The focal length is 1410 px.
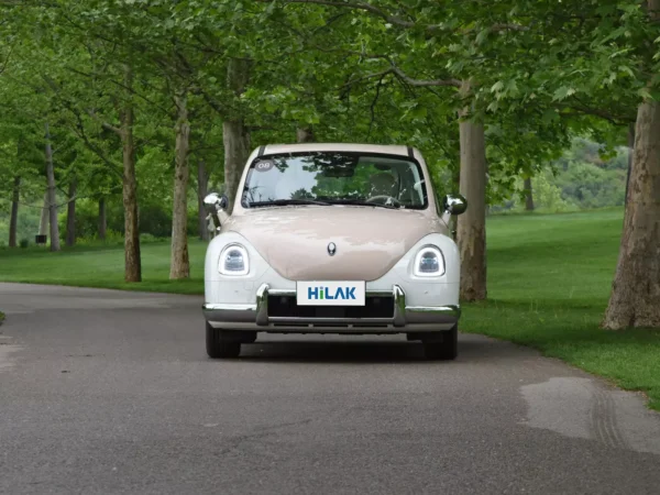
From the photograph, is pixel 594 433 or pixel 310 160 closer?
pixel 594 433

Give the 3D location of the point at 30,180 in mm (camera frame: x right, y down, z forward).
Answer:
(-14185, -3149, 66688)

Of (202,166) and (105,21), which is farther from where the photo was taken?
(202,166)

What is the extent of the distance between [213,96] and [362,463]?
22607 millimetres

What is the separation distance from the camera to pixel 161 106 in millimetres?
37469

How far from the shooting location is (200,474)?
6.64m

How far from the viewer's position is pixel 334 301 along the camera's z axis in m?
11.8

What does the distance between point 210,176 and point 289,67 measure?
48265mm

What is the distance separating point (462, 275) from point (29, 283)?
745 inches

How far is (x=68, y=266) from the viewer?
176 feet

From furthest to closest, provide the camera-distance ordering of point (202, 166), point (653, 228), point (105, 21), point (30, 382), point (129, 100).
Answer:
point (202, 166), point (129, 100), point (105, 21), point (653, 228), point (30, 382)

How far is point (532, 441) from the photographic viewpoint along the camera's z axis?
7672mm

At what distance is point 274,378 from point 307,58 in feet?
40.5

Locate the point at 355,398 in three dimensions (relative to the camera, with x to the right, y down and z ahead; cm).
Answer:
(18, 103, 956)

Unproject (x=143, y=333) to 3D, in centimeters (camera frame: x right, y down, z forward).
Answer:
(-223, 103, 1686)

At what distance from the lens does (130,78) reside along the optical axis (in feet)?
123

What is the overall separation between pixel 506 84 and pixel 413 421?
215 inches

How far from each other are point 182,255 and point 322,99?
50.7 ft

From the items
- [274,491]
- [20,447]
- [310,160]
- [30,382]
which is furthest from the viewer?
[310,160]

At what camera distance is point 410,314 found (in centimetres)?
1186

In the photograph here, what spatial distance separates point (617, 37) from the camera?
44.3 ft

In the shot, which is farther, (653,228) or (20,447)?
(653,228)

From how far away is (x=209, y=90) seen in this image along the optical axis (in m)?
28.8
